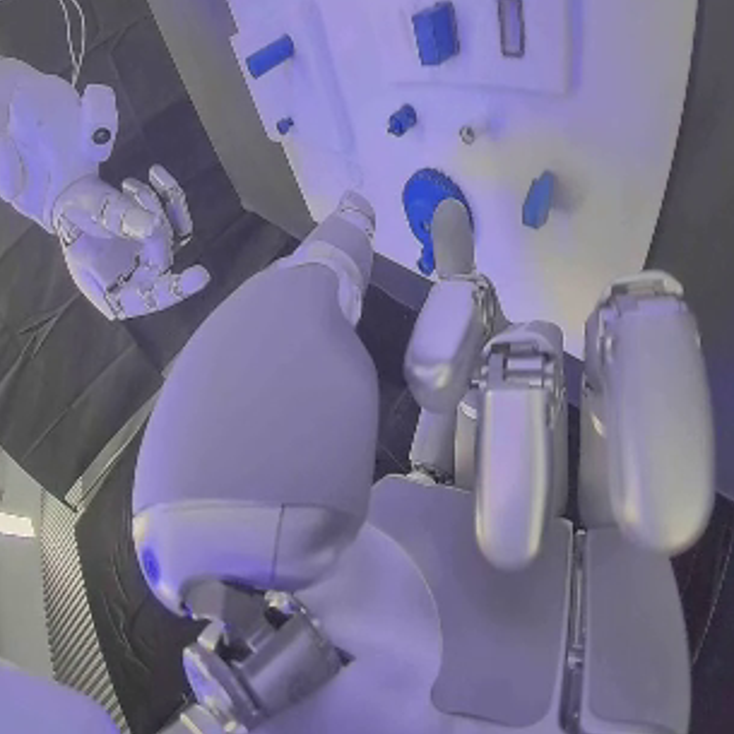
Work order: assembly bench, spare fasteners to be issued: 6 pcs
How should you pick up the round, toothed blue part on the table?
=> Grip it gently by its outer rim with your fingertips, so the teeth aren't damaged.
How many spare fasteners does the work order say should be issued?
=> The work order says 6 pcs should be issued.
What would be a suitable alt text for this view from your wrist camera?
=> A robotic hand reaches toward a pale table with several small blue parts on it, while another robotic hand hangs off to the left.
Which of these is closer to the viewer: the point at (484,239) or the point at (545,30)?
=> The point at (545,30) sits closer.
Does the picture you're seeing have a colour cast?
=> Yes, a strong blue-purple tint covers much of the picture.
